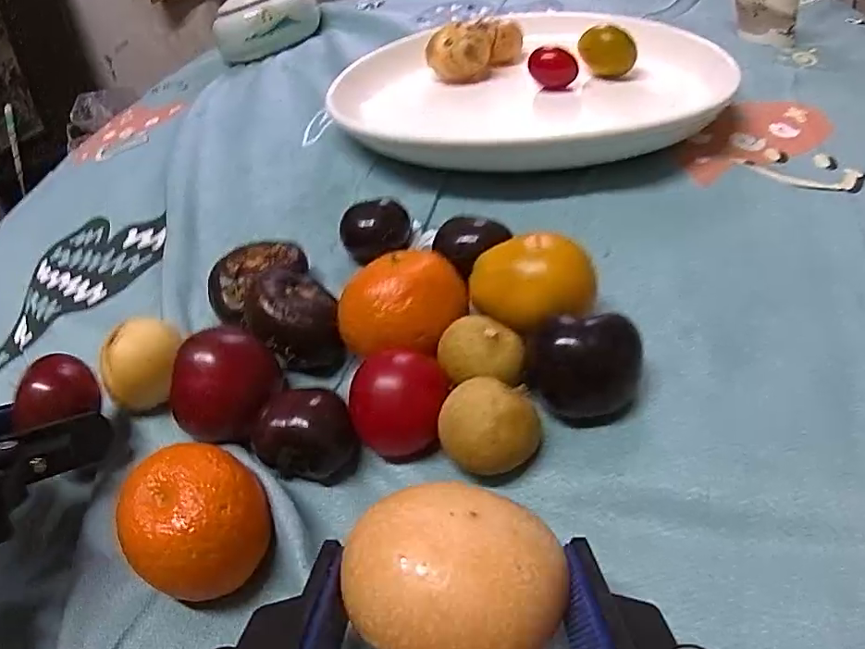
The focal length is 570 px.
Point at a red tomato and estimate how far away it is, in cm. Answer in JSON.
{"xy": [553, 68], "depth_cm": 31.0}
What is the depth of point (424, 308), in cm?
18.0
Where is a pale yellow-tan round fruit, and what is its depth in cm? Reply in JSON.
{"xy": [454, 581], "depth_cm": 9.8}
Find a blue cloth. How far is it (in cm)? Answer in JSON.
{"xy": [838, 362], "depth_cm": 16.4}
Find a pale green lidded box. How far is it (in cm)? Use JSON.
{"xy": [266, 21], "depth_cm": 52.6}
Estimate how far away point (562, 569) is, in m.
0.10
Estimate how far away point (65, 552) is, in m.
0.17
